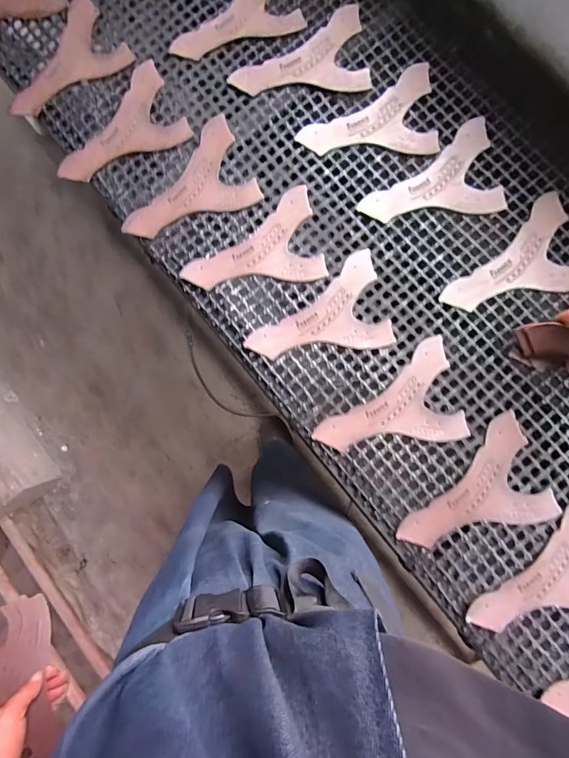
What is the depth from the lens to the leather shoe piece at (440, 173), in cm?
58.7
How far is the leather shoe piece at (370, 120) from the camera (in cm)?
59.9
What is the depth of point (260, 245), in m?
0.586
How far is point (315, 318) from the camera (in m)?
0.573
